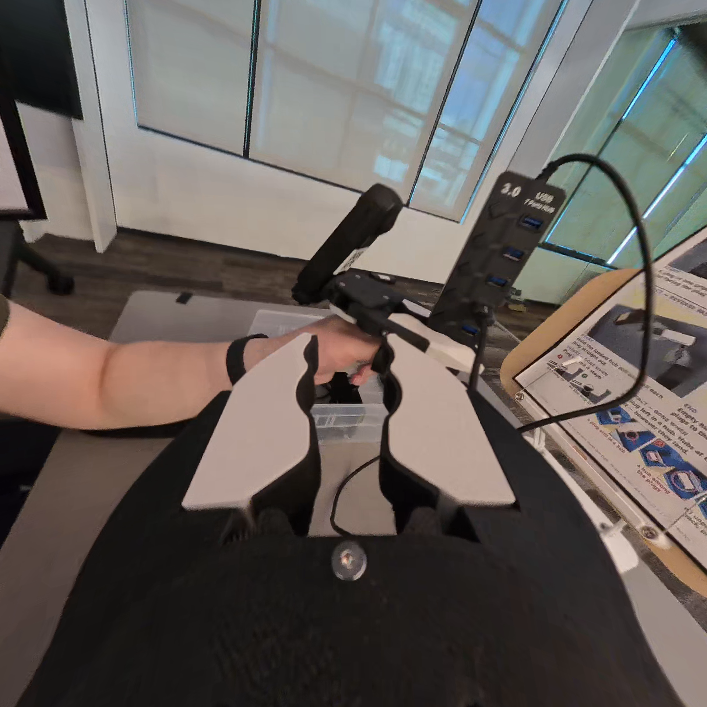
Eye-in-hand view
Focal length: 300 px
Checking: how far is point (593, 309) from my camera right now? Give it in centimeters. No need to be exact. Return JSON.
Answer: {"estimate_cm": 42}
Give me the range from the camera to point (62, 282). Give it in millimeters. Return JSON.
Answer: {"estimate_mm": 1578}
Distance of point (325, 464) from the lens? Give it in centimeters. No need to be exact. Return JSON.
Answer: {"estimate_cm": 41}
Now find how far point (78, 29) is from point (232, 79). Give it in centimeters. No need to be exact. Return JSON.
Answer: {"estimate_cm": 81}
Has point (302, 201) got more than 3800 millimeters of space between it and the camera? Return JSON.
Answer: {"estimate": false}
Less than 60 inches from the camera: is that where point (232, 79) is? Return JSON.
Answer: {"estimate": false}
